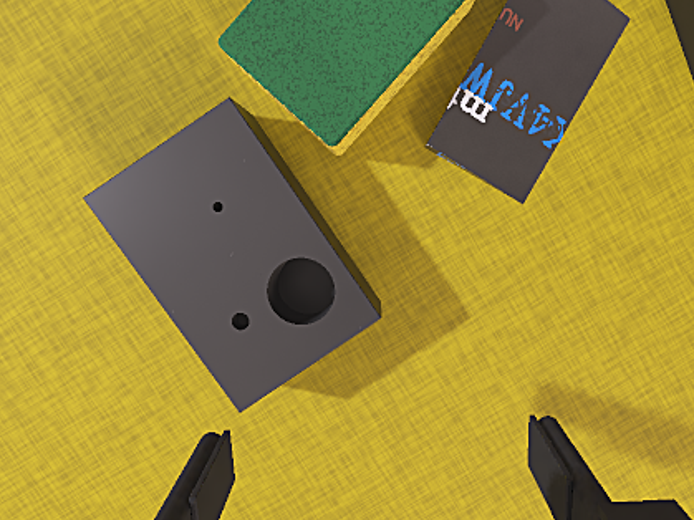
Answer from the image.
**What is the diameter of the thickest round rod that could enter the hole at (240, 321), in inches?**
0.3

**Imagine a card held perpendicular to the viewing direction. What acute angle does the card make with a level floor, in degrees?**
6

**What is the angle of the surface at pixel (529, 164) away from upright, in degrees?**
78

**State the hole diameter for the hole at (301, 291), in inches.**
1.1

